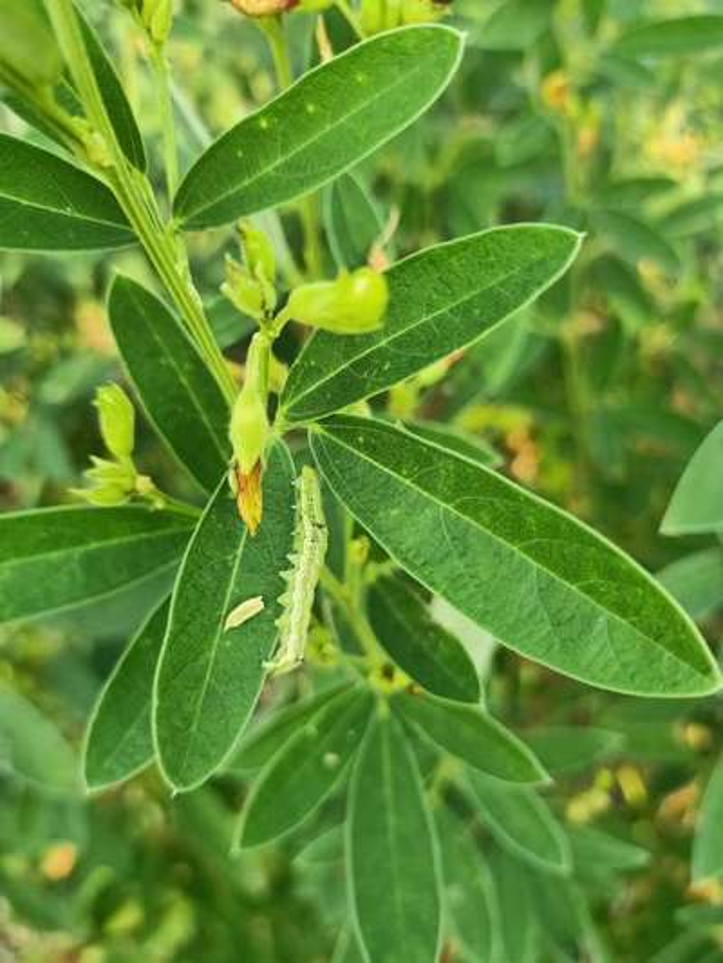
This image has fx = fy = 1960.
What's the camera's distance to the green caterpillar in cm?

23.1 centimeters

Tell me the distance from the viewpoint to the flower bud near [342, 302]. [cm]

21.1 centimeters

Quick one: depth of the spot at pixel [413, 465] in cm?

23.6 centimeters

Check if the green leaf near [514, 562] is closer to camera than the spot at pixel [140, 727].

Yes

